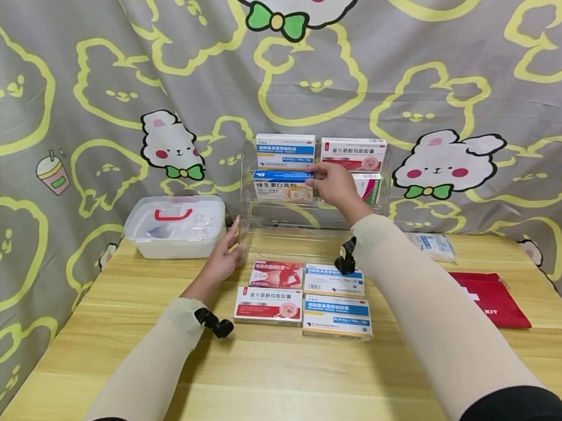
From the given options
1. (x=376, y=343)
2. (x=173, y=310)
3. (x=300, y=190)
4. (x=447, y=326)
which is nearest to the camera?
(x=447, y=326)

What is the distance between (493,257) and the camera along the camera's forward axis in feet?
2.226

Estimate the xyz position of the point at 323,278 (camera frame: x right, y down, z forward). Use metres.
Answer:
(0.091, 0.161, 0.625)

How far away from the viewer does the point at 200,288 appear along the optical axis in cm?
53.7

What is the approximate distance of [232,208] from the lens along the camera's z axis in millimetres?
770

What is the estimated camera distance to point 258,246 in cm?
72.0

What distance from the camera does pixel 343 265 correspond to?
1.505 ft

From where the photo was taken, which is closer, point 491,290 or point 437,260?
point 491,290

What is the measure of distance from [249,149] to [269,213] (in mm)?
221

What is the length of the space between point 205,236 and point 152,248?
119 mm

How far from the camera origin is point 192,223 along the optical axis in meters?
0.689

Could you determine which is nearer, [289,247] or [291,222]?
[289,247]

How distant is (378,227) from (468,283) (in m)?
0.345

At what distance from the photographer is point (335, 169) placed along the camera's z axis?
20.61 inches

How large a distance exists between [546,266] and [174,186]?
881mm

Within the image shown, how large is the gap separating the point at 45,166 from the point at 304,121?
485mm

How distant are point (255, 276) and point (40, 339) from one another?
403 mm

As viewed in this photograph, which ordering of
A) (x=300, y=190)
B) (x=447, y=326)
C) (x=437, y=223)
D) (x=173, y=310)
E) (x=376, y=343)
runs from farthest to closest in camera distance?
(x=437, y=223)
(x=300, y=190)
(x=376, y=343)
(x=173, y=310)
(x=447, y=326)

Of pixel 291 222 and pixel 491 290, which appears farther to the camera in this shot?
pixel 291 222

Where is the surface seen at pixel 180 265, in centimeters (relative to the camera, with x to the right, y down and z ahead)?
(-23.9, 14.4, 69.5)

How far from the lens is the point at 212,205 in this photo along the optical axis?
0.713 meters

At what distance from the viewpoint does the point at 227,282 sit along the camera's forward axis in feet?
2.153

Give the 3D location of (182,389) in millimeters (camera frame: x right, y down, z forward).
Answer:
(-163, 330, 488)
